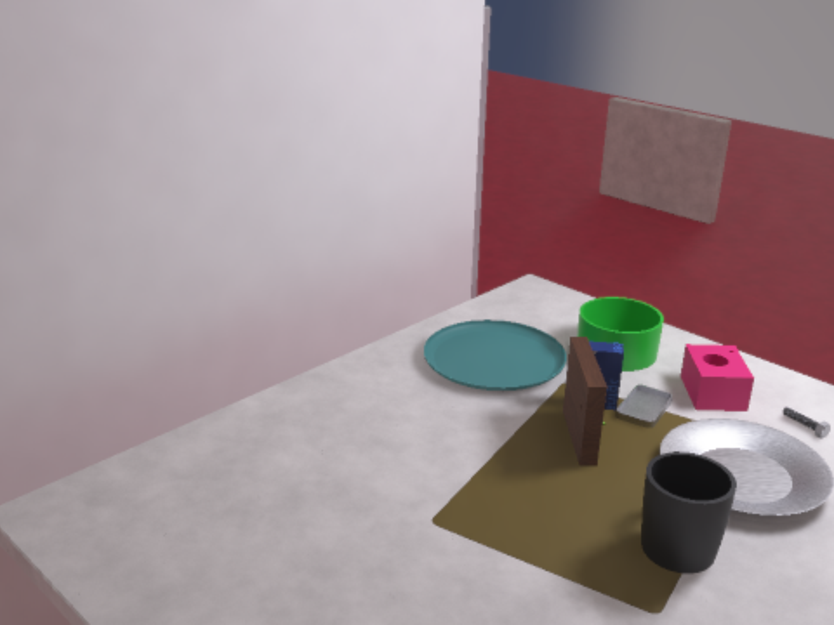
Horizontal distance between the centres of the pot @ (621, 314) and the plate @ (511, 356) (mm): 184
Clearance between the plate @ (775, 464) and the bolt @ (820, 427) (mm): 50
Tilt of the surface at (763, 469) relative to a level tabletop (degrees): 0
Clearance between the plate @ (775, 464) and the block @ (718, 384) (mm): 51
